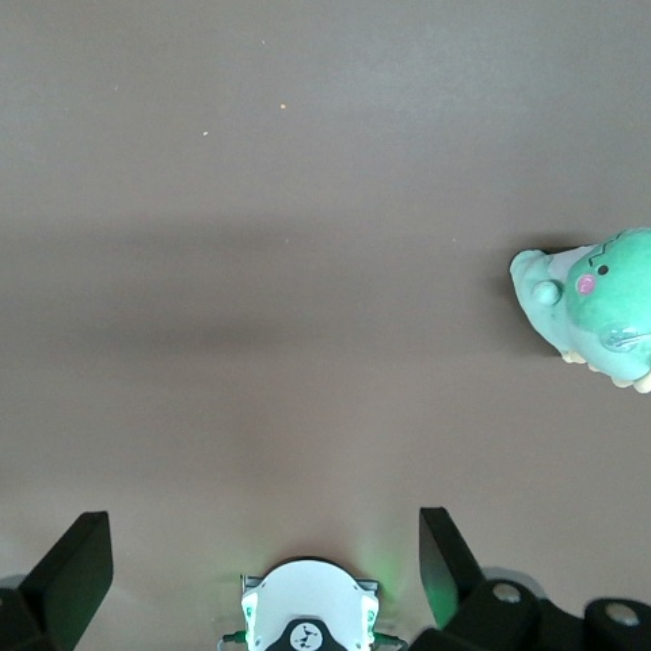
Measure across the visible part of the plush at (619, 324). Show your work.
Real size ≈ 12.0 cm
Endpoints: (603, 243), (632, 385)
Apparent size = √((632 - 603)² + (385 - 243)²) = 145 px
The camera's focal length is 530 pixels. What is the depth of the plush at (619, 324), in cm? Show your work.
Depth = focal length × real size / apparent size = 530 × 12.0 / 145 = 43.9 cm
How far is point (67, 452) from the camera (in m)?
0.668
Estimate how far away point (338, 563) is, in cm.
70.6
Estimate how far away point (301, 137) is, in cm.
53.2
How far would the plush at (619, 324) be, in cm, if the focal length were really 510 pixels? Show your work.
Depth = focal length × real size / apparent size = 510 × 12.0 / 145 = 42.2 cm
